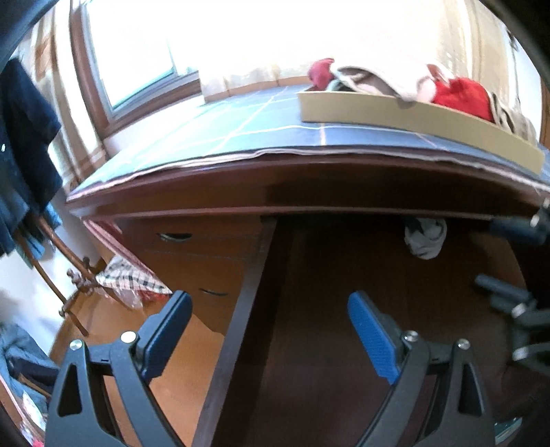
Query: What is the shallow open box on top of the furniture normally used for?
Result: It is normally used for holding and storing things.
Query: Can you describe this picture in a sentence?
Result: A robot's gripper fingers are in front of dark wooden furniture with a blue cloth on top, and a shallow box of fabric items sits on the cloth near a window.
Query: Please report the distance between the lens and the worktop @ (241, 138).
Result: Along the camera's viewing axis, the worktop @ (241, 138) is 18.6 cm out.
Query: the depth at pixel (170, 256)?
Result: Relative to the camera, pixel (170, 256) sits at a depth of 38.1 cm.
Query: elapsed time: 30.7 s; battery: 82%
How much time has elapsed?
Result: 30.7 s
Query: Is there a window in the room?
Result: Yes, there is a window at the upper left.
